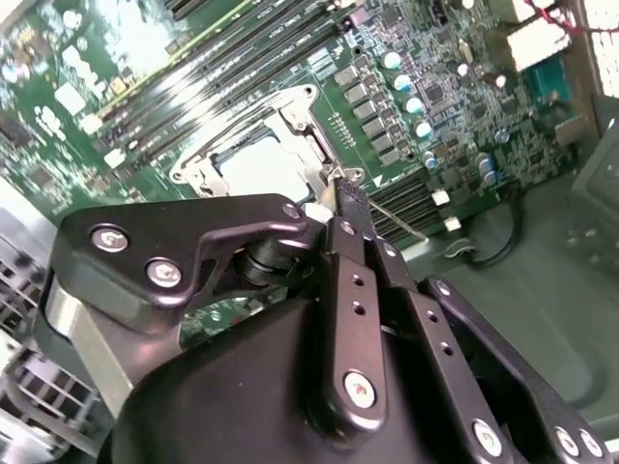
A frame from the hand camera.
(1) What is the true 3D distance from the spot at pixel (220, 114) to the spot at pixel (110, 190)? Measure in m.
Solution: 0.089 meters.
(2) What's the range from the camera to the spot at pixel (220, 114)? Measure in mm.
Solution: 211 millimeters.
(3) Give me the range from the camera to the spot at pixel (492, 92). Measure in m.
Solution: 0.204 meters.
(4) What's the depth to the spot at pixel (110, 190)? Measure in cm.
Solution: 23.9 centimeters.
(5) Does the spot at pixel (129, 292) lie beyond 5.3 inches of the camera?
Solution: No.
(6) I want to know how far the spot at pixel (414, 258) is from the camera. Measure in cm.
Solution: 25.0 centimeters.
